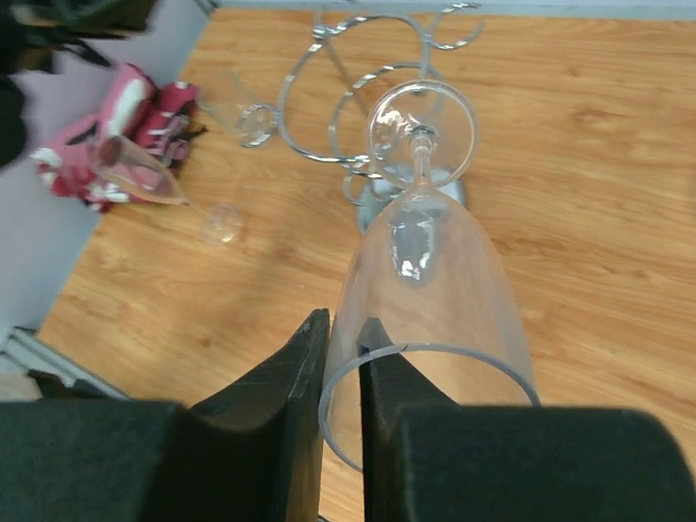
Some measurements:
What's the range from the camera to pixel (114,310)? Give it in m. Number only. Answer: 0.76
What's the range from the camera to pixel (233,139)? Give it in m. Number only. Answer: 0.79
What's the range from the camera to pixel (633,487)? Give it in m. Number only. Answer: 0.03
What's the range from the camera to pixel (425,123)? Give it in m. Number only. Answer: 0.28
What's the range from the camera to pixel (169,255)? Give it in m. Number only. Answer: 0.75
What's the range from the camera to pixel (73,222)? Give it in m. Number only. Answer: 0.87
